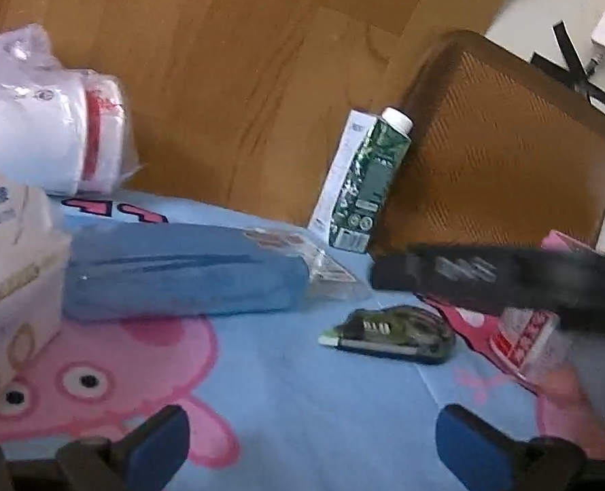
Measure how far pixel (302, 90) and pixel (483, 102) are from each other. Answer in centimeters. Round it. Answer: Just about 18 centimeters.
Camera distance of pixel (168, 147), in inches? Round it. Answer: Pixel (168, 147) sits about 17 inches away.
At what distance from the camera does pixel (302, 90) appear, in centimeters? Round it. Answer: Its depth is about 45 centimeters.
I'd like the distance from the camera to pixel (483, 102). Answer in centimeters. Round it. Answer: I'd estimate 47 centimeters.
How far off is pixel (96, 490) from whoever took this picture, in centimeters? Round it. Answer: It's 8 centimeters away.
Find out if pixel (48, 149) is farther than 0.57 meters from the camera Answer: nope
